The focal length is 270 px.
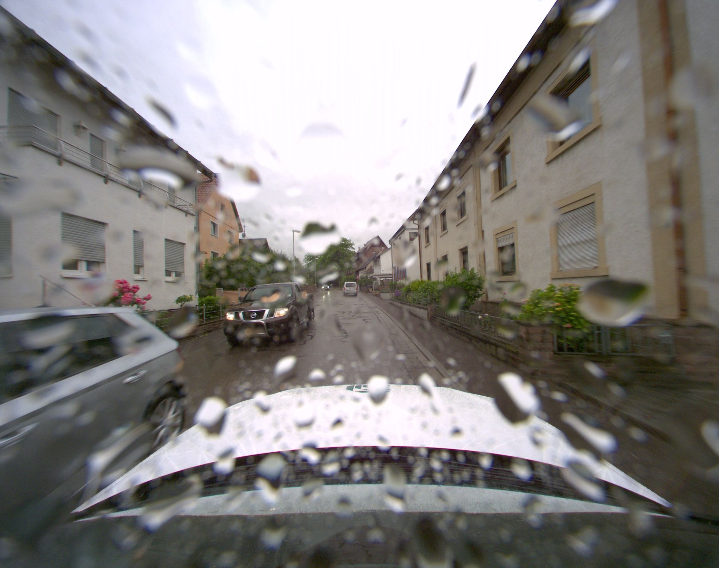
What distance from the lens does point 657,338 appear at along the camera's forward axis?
3662 mm

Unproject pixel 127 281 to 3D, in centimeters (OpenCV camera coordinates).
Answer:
(-602, -2, 683)

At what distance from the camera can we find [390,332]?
8461 millimetres

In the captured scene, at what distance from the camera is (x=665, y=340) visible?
11.8ft

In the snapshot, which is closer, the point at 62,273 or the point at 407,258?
the point at 62,273

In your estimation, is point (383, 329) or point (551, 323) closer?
point (551, 323)

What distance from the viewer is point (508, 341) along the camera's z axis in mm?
4732

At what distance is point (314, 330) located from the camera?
9.09m

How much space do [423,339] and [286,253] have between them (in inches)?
975

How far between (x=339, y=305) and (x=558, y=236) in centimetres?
1495

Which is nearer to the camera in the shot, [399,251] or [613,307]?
[613,307]

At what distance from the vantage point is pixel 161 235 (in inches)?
363

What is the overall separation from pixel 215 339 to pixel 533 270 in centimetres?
799

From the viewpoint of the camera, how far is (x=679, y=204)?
12.0ft

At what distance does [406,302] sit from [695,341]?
1108cm

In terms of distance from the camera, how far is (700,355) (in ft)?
11.2

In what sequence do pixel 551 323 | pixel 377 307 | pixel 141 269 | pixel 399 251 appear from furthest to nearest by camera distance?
pixel 399 251
pixel 377 307
pixel 141 269
pixel 551 323

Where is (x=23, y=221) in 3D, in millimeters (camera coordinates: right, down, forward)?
(-7230, -1281, 5699)

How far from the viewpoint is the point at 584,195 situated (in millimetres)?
5243

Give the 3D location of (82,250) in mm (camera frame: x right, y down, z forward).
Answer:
(-7041, -795, 6725)

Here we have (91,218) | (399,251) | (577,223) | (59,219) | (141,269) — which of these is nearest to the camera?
(577,223)

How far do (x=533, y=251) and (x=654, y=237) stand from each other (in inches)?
115

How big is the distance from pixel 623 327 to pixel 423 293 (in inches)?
304
